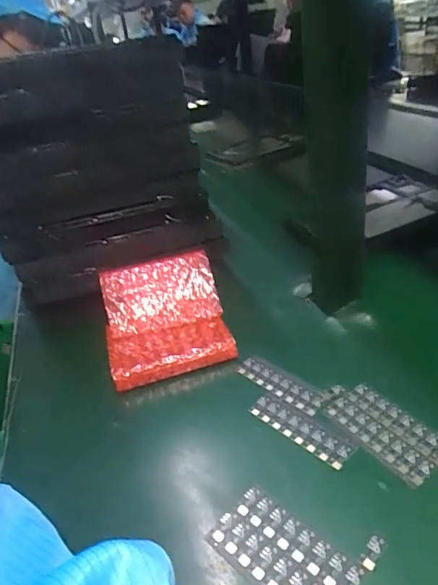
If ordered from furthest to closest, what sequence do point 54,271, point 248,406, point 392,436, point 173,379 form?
point 54,271 > point 173,379 > point 248,406 > point 392,436

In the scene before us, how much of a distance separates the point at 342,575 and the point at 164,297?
0.305 meters

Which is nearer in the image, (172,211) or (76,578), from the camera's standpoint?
(76,578)

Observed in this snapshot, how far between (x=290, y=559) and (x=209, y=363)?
0.658 feet

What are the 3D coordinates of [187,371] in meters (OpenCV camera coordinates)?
(-0.032, 0.079, 0.450)

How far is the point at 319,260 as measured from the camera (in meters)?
0.688

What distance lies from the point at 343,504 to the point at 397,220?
0.450 m

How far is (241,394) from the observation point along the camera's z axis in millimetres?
421

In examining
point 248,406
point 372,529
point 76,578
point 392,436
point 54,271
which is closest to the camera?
point 76,578

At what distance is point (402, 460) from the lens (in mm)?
337

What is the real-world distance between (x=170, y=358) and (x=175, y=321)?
5.2cm

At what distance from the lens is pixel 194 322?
0.488 metres

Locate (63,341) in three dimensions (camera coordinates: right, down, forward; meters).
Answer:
(-0.180, 0.056, 0.520)

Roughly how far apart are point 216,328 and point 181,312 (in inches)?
1.69

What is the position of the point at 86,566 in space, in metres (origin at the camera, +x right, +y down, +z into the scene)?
(-0.069, 0.143, 0.235)

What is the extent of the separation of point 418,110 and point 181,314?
1.231 metres

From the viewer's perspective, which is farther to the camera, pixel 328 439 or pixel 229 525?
pixel 328 439

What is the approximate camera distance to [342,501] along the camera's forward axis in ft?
1.044

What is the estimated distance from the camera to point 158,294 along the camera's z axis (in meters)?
0.492

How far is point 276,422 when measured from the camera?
1.265ft

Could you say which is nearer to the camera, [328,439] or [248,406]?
[328,439]

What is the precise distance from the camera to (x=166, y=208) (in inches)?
21.29

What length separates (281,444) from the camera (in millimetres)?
369
